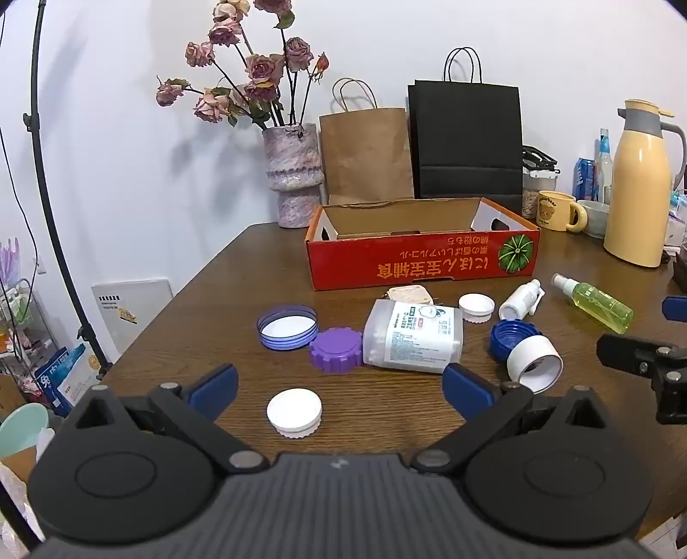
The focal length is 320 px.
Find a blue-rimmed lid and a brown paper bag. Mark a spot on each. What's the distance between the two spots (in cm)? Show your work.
Blue-rimmed lid: pixel (280, 321), depth ≈ 36.0 cm
Brown paper bag: pixel (366, 152), depth ≈ 69.1 cm
Difference in the image plane ≈ 37.0 cm
Depth difference = 69.1 - 36.0 = 33.1 cm
Total distance = √(difference in the image plane² + depth difference²) = √(37.0² + 33.1²) = 49.6 cm
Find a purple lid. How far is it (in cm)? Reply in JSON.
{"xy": [337, 348], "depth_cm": 28.4}
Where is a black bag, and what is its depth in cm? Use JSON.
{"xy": [466, 129], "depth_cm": 60.5}
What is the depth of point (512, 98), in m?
0.554
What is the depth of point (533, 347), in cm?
21.5
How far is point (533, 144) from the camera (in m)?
0.692
